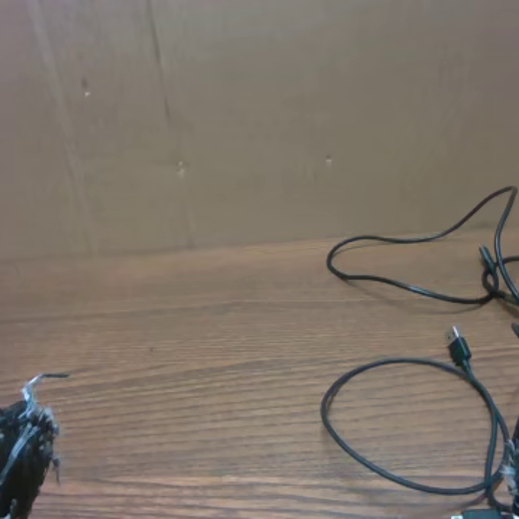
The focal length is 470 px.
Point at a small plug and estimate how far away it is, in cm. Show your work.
Position in the image: (459, 351)
Edges: (451, 329), (467, 370)
Span in pixels = sqrt((467 - 451)^2 + (370 - 329)^2) = 44 px
Actual span ≈ 3.6 cm
Distance = focal length * actual span / span in pixels = 470 * 3.6 / 44 = 38.5 cm
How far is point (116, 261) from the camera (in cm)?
63.5
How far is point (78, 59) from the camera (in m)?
0.56
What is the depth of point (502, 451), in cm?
29.8
